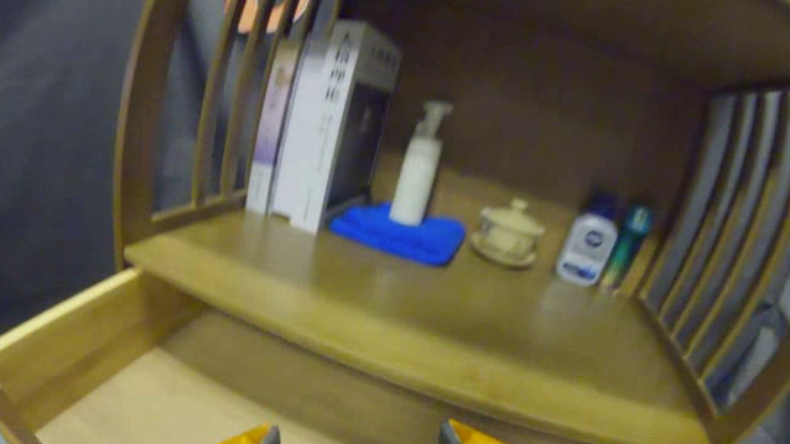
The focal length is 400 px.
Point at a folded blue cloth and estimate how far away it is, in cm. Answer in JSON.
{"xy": [398, 236], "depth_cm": 42.6}
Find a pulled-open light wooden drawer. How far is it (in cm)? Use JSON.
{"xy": [88, 348], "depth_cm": 26.6}
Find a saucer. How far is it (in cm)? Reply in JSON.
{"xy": [504, 260], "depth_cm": 45.6}
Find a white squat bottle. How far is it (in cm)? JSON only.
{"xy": [588, 243], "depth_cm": 45.5}
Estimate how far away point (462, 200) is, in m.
0.534
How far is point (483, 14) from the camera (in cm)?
41.2
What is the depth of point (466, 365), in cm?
25.4
